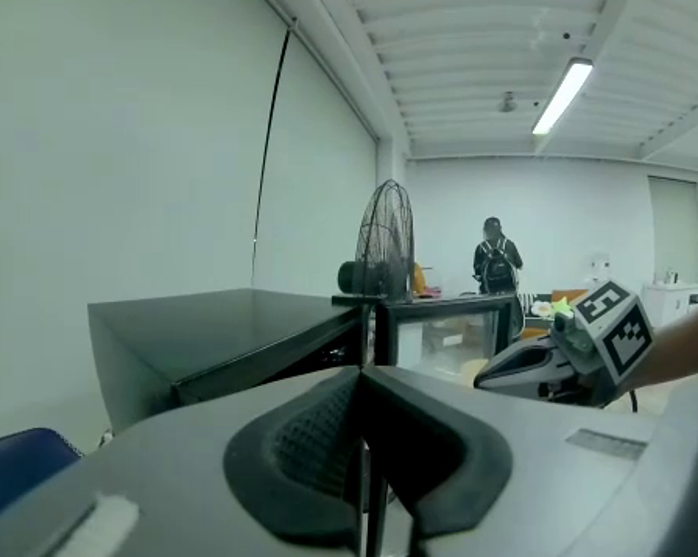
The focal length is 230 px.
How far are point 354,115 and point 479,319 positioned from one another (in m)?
2.20

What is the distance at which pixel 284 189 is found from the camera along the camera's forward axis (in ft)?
3.96

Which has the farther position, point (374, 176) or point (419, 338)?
point (374, 176)

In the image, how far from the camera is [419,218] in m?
3.31

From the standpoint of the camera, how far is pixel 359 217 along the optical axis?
225.8 cm

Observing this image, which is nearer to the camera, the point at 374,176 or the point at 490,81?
the point at 490,81

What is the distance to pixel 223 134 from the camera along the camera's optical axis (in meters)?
0.80

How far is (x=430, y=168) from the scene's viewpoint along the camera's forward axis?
125.69 inches

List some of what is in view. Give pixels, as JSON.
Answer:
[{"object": "person", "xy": [493, 262]}]

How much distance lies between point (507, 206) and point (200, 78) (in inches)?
144.07

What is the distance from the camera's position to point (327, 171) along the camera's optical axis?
5.293ft

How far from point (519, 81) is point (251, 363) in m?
2.92

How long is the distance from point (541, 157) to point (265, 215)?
3.90m

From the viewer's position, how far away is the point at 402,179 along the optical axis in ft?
9.89

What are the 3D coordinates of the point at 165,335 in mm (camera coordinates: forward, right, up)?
(223, -198, -66)

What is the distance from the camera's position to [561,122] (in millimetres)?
1890

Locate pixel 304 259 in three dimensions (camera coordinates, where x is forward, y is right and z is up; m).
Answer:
(1.460, -0.279, 0.120)

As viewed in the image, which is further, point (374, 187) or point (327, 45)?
point (374, 187)
